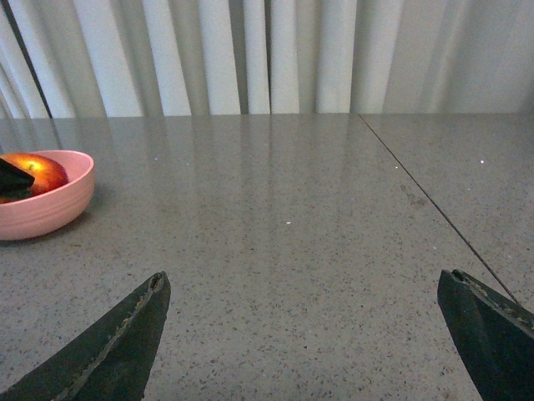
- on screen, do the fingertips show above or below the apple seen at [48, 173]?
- Below
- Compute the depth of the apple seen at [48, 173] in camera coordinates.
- About 338 mm
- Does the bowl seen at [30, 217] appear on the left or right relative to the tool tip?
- Left
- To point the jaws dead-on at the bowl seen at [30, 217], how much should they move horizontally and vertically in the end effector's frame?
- 222 mm to the left and 89 mm down
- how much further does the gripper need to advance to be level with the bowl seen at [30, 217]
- About 174 mm
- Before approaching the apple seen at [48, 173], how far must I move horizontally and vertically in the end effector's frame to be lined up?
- 234 mm to the left and 72 mm down
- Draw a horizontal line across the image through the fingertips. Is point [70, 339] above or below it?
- Below
